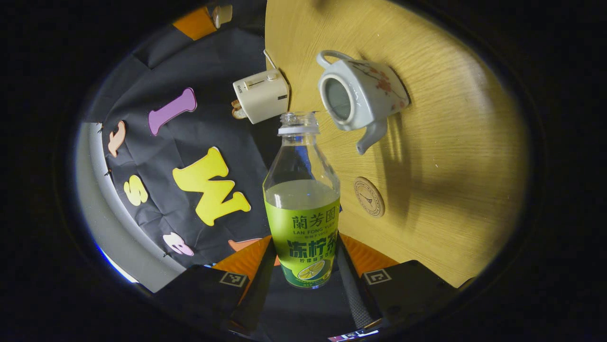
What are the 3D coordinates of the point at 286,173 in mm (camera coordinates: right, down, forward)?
(-11, -1, 97)

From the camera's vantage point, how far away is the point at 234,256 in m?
0.089

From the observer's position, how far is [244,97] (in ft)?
1.105

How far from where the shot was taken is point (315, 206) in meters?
0.093

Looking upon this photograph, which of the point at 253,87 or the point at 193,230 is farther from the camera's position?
the point at 193,230

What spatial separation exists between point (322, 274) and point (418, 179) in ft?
0.504

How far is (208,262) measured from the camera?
627 mm

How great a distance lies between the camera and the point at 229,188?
0.600m

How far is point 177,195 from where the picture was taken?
1.834ft

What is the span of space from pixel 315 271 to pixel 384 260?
0.063m

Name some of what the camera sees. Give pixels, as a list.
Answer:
- coaster [369,196]
- wooden table [450,156]
- teapot [360,92]
- water bottle [302,209]

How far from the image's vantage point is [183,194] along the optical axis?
1.853ft

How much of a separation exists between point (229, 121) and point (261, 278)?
2.180ft

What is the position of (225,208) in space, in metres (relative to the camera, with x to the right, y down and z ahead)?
(-0.350, 0.172, 0.607)

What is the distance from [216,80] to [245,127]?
333 mm

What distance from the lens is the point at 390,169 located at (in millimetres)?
184

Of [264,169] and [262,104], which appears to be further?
[264,169]

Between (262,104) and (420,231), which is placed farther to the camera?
(262,104)
